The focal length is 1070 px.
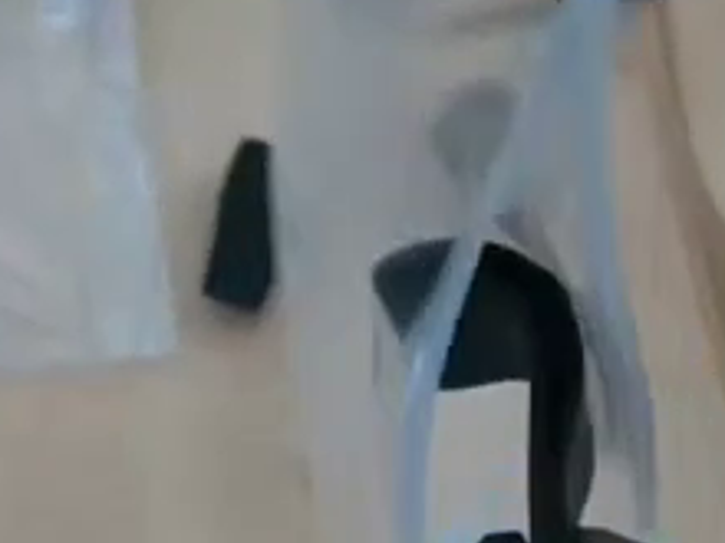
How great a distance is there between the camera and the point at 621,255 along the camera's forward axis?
0.36 meters

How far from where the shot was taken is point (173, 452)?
30.1 cm

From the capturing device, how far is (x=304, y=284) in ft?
1.09

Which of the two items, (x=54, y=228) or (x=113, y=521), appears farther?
(x=54, y=228)

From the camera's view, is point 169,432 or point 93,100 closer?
point 169,432

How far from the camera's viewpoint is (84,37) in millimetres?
361

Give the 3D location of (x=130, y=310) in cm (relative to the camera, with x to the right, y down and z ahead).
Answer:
(-6.8, 1.2, 31.9)

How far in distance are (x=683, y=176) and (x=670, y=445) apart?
0.10 meters

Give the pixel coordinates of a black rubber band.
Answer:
[505, 357]

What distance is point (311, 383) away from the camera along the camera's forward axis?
0.32 m

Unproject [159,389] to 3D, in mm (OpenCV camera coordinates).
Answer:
(-58, 35, 309)

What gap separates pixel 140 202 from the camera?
1.103ft

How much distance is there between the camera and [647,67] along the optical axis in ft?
1.29

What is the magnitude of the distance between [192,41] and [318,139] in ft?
0.18

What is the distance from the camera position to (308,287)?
13.06 inches

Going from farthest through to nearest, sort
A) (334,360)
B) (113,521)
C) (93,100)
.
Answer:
(93,100)
(334,360)
(113,521)

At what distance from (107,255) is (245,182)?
1.84 inches

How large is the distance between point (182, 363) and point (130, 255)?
0.04 meters
